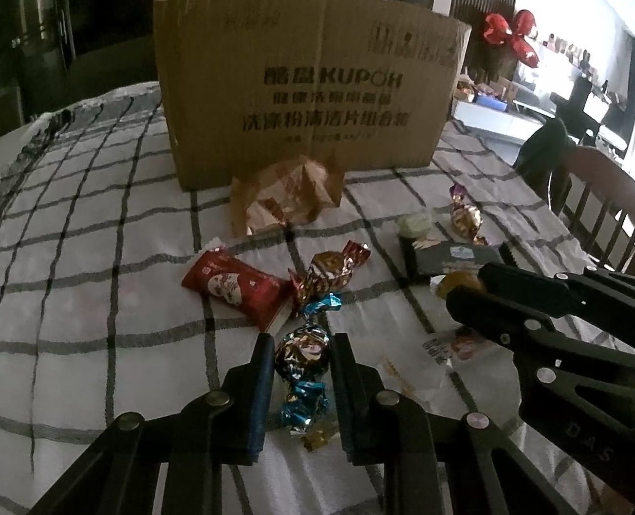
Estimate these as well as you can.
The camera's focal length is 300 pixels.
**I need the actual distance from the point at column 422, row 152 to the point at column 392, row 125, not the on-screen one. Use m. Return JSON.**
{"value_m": 0.050}

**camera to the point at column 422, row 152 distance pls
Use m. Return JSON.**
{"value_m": 0.253}

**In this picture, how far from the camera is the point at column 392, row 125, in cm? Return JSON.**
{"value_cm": 22.1}

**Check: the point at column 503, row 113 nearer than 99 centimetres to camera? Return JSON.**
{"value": false}

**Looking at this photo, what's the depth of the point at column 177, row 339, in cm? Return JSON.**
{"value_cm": 13.5}

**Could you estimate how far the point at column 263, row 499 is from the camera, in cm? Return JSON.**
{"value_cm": 9.0}

